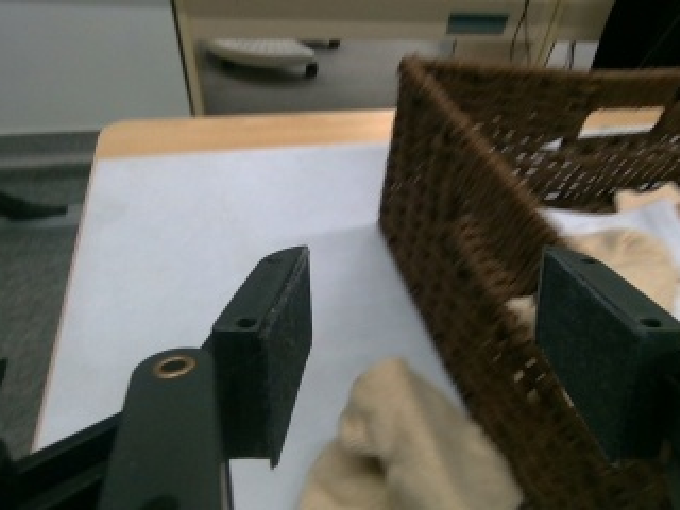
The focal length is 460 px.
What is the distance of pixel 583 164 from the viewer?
343 millimetres

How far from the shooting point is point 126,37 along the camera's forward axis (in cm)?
126.5

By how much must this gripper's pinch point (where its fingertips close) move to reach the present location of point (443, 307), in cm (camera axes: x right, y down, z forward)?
(3.9, 2.1, 14.0)

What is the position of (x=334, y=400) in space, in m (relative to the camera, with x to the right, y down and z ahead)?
(-0.002, 0.077, 0.243)

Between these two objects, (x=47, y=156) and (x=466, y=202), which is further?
(x=47, y=156)

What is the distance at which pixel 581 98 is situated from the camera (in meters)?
0.308

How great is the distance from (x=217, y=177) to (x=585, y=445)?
31.3 cm

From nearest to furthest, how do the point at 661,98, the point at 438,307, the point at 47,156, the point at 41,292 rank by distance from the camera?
1. the point at 438,307
2. the point at 661,98
3. the point at 41,292
4. the point at 47,156

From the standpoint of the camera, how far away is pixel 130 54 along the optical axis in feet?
4.261

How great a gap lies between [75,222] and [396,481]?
4.121ft

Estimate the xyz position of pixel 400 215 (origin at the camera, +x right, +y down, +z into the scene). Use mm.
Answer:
(40, -25, 296)

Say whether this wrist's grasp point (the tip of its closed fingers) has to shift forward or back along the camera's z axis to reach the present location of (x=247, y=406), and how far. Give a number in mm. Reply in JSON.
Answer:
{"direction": "back", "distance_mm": 38}

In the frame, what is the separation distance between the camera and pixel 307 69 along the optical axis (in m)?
1.998

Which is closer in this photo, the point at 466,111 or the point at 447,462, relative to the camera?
the point at 447,462

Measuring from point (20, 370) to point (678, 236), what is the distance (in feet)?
3.528

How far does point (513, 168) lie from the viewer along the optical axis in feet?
1.085

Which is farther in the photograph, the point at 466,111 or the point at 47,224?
the point at 47,224

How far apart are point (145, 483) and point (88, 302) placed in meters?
0.264

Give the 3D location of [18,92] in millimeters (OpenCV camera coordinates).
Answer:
(-858, -436, 1300)

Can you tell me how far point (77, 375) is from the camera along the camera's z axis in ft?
0.812

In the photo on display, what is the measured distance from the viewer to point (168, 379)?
6.5cm

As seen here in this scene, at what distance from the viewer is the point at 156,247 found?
316 mm

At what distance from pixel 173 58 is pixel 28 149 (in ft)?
1.615

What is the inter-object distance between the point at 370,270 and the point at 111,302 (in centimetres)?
15.9

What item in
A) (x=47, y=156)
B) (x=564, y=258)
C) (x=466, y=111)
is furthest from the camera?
(x=47, y=156)

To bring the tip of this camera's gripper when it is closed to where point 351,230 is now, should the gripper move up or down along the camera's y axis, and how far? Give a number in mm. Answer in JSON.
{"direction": "up", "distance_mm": 25}

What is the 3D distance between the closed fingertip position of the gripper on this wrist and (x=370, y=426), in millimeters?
114
